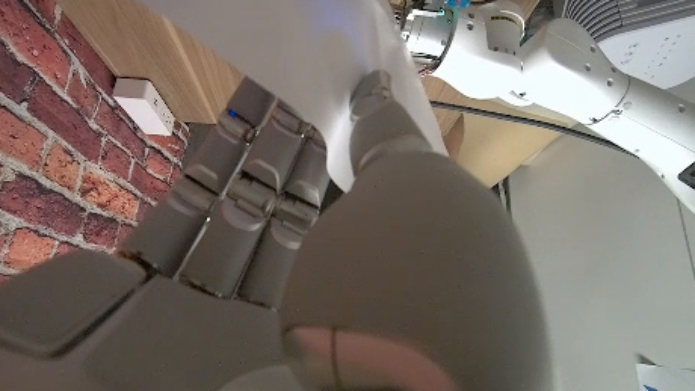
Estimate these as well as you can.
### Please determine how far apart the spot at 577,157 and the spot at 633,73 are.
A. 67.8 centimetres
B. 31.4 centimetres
A

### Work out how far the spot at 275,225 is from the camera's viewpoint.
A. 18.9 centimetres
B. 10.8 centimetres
B

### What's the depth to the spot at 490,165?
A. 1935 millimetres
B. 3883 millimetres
A

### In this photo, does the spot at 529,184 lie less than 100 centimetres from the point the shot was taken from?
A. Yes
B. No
B

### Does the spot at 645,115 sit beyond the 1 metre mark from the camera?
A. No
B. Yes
A

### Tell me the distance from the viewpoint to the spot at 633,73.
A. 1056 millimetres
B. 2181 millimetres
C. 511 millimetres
A

